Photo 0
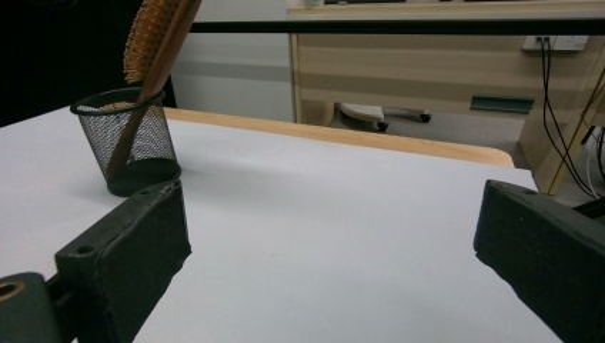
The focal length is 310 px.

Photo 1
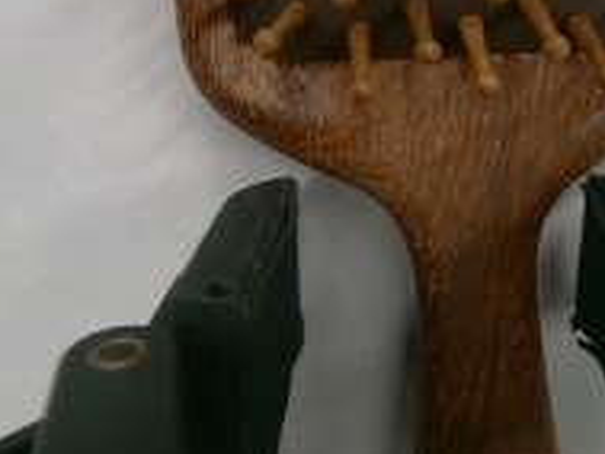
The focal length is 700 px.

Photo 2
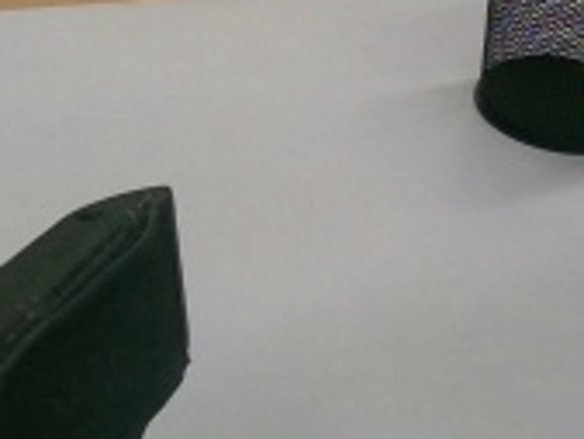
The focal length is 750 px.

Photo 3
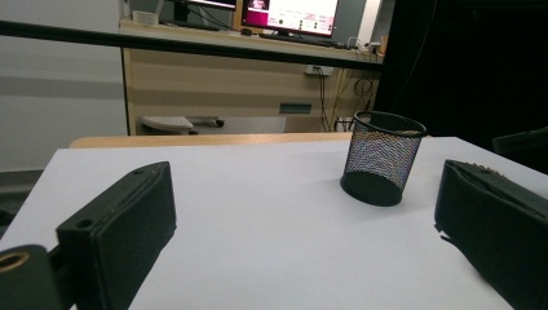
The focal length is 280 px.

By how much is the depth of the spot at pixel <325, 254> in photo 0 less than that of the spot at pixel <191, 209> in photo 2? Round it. 4 cm
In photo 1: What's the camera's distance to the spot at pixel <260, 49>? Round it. about 8 cm
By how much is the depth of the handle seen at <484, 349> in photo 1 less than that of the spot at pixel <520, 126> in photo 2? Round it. 23 cm
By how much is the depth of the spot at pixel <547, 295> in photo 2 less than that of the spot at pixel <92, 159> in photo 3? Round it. 11 cm
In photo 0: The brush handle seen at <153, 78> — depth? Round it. about 30 cm
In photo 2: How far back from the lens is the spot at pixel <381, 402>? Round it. about 22 cm
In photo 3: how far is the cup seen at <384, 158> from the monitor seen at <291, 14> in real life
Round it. about 163 cm
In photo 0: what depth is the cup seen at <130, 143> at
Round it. about 31 cm
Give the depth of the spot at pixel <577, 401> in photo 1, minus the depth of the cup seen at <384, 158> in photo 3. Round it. -22 cm
